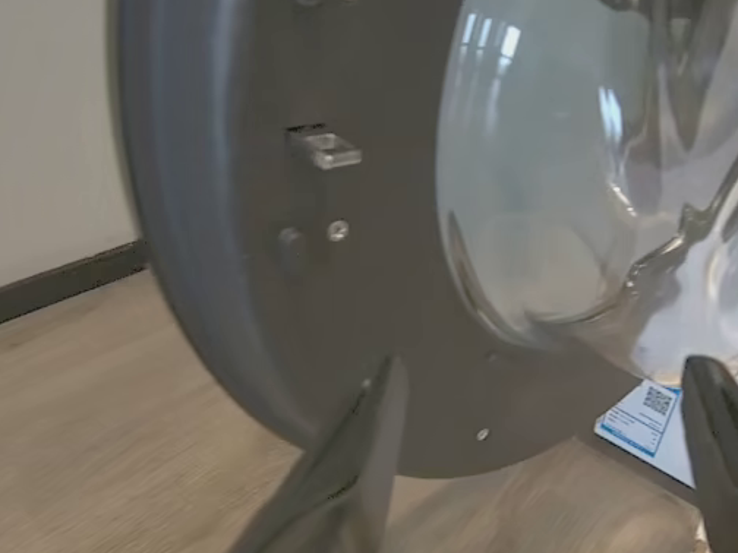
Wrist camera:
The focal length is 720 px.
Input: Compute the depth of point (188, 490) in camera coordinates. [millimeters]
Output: I'd estimate 757 millimeters.
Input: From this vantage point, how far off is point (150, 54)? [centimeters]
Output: I'd estimate 19.5 centimeters.
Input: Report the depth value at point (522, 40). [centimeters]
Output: I'd say 20.0 centimeters.
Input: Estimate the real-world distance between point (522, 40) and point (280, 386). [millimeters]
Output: Just about 138 millimeters.
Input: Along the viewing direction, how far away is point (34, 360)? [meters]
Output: Depth: 0.922 meters.
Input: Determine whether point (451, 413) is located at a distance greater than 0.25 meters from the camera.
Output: yes
